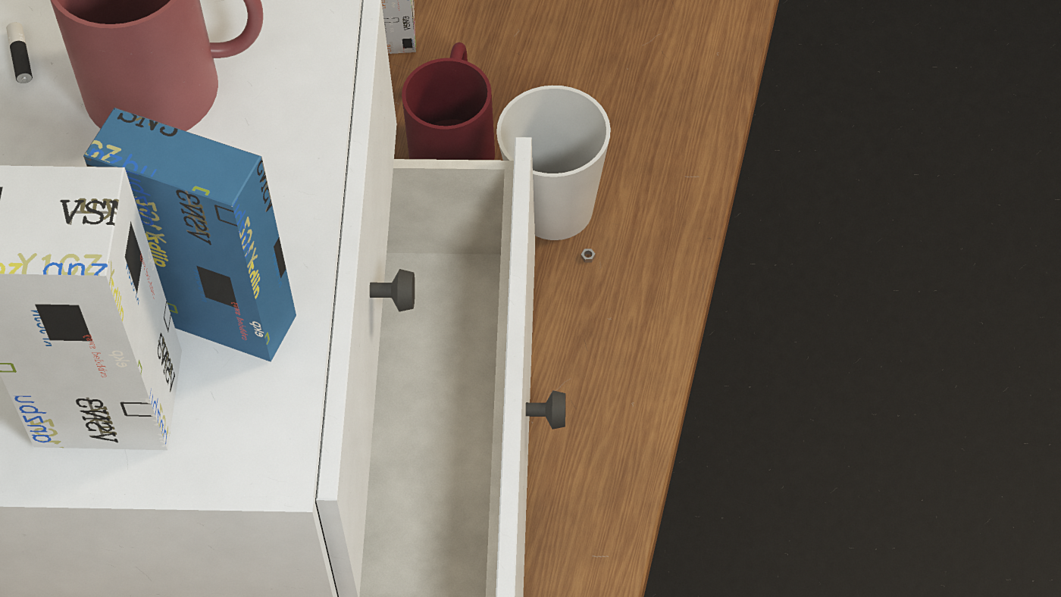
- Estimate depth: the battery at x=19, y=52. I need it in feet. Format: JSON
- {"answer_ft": 4}
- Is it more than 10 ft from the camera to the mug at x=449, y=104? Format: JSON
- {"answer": false}
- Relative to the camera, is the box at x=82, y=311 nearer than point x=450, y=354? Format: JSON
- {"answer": true}
